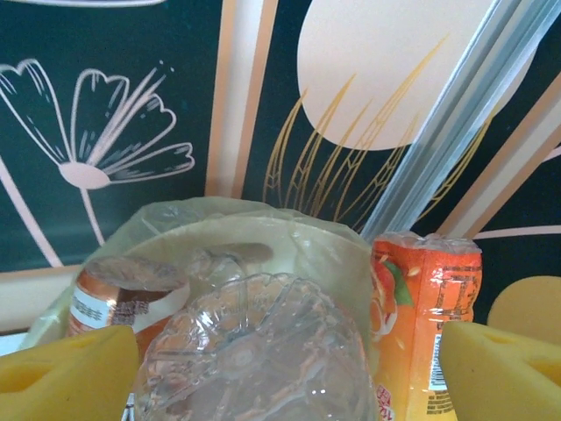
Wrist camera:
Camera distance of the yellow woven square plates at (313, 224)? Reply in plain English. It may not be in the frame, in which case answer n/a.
n/a
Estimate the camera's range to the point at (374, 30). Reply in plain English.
About 30.7 cm.
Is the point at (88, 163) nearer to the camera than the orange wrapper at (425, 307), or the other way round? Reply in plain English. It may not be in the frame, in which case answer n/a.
Looks like the orange wrapper at (425, 307).
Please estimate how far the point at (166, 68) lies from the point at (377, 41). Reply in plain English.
Around 19.0 cm, point to point.
